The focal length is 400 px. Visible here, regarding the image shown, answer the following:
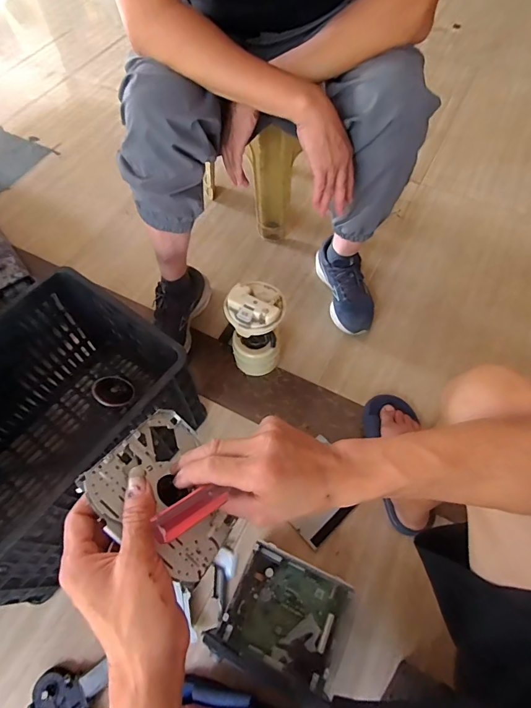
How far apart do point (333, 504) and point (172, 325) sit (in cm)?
67.7

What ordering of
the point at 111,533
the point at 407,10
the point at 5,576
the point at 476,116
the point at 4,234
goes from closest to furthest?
the point at 111,533
the point at 407,10
the point at 5,576
the point at 4,234
the point at 476,116

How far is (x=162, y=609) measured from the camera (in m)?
0.271

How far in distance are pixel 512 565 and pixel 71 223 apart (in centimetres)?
132.4

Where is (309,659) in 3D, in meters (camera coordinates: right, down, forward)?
(0.069, 0.486, 0.636)

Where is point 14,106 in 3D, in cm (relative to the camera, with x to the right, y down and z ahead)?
(-92.2, -90.9, 146.8)

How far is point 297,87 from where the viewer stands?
0.558 meters

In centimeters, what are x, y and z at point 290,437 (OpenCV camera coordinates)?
(2.1, 7.1, 34.1)

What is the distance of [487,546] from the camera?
1.436 feet

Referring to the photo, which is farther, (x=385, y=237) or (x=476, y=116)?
(x=476, y=116)

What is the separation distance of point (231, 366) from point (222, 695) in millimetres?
612

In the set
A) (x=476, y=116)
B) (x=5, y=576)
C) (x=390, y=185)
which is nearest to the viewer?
(x=5, y=576)

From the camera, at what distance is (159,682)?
0.259 metres

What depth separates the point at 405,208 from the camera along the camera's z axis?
122.4 centimetres

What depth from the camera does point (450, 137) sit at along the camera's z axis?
4.303 feet

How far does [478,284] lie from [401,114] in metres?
0.626

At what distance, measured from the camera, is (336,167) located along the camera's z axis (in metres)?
0.628

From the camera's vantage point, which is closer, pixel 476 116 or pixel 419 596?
pixel 419 596

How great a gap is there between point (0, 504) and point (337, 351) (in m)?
0.806

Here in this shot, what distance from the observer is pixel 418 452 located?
350 millimetres

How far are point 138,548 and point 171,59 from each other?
62.7 cm

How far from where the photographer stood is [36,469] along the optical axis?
836mm

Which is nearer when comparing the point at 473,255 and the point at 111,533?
the point at 111,533
